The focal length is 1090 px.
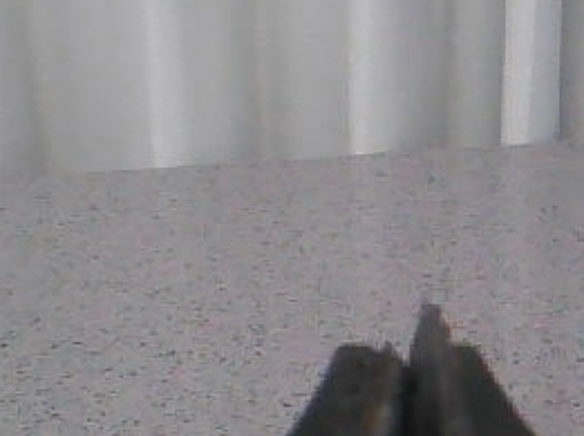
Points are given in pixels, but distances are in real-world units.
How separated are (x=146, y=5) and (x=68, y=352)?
0.875 ft

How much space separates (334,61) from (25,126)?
0.682 feet

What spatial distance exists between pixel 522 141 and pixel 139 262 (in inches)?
11.64

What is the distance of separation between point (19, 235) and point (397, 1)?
27.9 cm

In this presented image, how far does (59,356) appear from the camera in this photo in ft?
1.701

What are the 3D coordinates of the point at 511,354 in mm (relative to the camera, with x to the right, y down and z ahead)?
(99, 62, 492)

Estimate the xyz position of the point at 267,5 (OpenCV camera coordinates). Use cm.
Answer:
(-1.6, -14.2, 73.1)

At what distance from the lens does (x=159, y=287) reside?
579 millimetres

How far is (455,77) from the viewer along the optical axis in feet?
2.489

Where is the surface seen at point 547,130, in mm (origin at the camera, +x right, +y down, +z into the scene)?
(180, -62, 760)

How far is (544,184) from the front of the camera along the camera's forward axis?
2.241 feet

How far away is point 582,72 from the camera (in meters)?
0.759

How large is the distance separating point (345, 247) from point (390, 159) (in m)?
0.143

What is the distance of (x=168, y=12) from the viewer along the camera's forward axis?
701 mm

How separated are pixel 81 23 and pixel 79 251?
6.76 inches

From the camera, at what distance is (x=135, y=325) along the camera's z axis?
54.2 cm

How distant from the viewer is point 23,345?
1.737 ft

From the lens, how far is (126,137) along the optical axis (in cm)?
74.5
